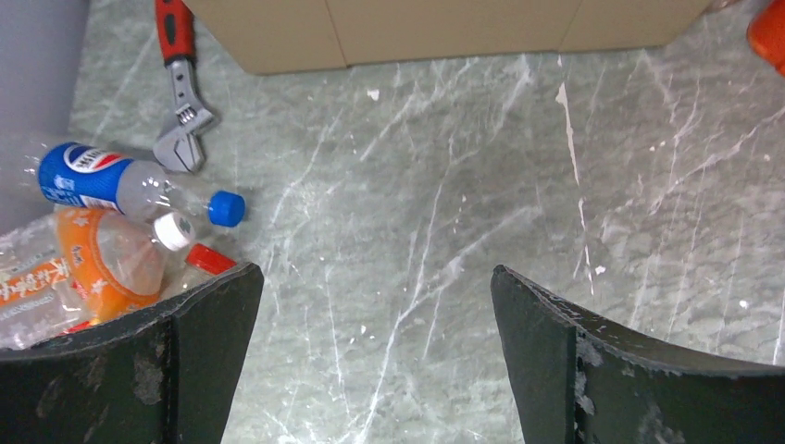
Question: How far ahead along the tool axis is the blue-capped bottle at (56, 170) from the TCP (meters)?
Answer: ~0.163 m

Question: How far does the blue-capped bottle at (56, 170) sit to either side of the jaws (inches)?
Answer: left: 11.0 in

